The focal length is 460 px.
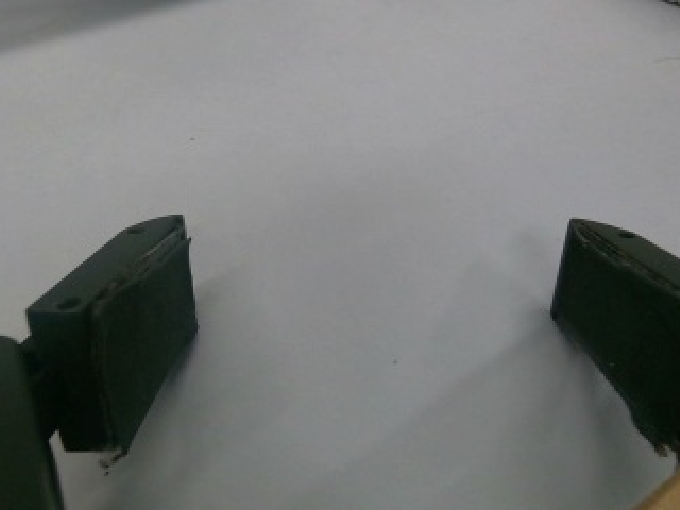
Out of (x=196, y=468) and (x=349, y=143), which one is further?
(x=349, y=143)

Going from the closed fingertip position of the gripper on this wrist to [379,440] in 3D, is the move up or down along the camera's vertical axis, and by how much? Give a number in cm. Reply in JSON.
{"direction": "down", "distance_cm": 4.1}

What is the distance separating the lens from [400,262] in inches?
4.40

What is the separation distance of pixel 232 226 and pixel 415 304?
50 mm

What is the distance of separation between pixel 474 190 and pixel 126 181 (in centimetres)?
9.5

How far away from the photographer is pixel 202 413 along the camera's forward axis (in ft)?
0.301

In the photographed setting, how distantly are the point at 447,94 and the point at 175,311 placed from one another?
10.9 centimetres

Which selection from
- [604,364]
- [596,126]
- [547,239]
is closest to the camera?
[604,364]

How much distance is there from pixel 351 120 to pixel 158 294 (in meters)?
0.086

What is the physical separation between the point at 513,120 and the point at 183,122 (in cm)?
10.0

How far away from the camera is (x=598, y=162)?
13.1 cm

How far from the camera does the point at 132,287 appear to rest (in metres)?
0.068

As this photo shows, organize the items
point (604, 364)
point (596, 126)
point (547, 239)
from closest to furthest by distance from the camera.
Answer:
point (604, 364)
point (547, 239)
point (596, 126)

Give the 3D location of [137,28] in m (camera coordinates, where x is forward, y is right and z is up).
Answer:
(0.166, -0.073, 0.082)

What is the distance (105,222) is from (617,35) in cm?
18.5

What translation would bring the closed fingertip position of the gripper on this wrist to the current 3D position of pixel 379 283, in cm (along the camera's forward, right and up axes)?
(0.1, 0.3, -1.1)

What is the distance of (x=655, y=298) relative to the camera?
0.212 ft

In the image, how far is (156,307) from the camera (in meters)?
0.075

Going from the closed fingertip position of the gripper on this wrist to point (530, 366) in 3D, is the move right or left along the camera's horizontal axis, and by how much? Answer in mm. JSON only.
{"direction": "right", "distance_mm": 35}

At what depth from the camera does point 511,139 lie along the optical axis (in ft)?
0.447

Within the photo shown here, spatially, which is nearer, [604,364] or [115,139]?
[604,364]

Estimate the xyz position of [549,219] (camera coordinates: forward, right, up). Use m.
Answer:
(0.120, 0.055, 0.009)

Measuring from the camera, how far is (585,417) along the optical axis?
0.302 ft

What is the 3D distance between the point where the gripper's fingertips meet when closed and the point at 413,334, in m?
0.025

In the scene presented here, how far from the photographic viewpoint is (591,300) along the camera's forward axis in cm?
7.7

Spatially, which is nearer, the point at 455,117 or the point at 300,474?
the point at 300,474

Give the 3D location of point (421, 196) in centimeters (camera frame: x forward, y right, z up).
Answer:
(12.3, 2.2, 1.6)
